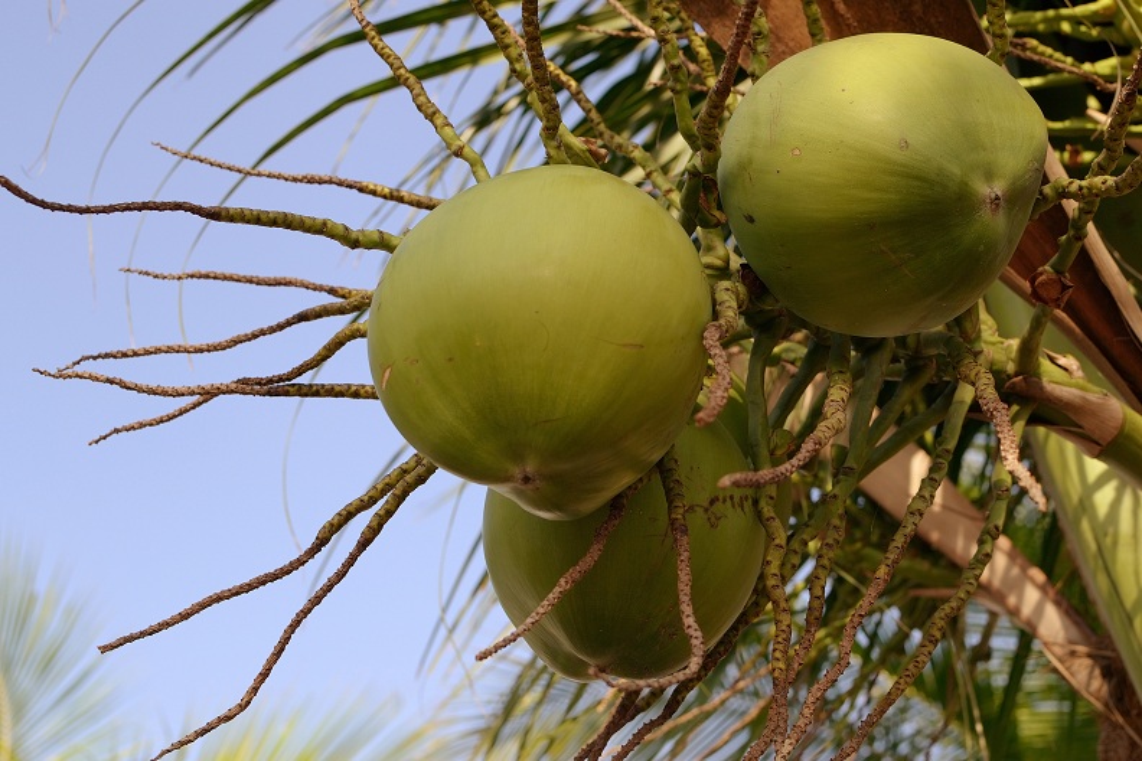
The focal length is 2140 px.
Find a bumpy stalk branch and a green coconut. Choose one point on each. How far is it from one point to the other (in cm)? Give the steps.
Bumpy stalk branch: at (227, 386), depth ≈ 127.4 cm
Green coconut: at (542, 336), depth ≈ 112.1 cm
Difference in the image plane ≈ 19.2 cm
Depth difference = 127.4 − 112.1 = 15.3 cm
Straight-line distance = √(difference in the image plane² + depth difference²) = √(19.2² + 15.3²) = 24.6 cm
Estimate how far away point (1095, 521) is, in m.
1.68
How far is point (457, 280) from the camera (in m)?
1.14
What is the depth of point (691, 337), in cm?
115.9
